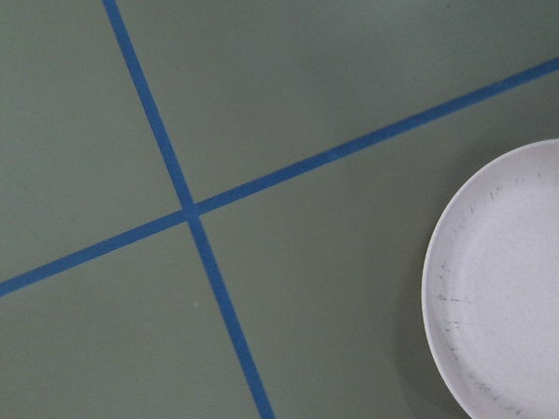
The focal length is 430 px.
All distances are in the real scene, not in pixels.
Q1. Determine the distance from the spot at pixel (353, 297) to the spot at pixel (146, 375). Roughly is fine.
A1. The distance from the spot at pixel (353, 297) to the spot at pixel (146, 375) is 16 cm.

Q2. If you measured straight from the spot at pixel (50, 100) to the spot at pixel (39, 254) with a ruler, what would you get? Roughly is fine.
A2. The estimated distance from the spot at pixel (39, 254) to the spot at pixel (50, 100) is 12 cm.

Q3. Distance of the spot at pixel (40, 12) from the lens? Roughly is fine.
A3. The distance between the lens and the spot at pixel (40, 12) is 36 cm.

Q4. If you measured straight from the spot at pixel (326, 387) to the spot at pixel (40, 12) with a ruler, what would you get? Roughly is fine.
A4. The direct distance between the spot at pixel (326, 387) and the spot at pixel (40, 12) works out to 38 cm.

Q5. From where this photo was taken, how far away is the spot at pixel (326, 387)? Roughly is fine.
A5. The spot at pixel (326, 387) lies at roughly 32 cm from the camera.

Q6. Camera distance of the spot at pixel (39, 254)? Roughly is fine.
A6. The depth of the spot at pixel (39, 254) is 33 cm.

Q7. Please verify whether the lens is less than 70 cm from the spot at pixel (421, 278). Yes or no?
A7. Yes

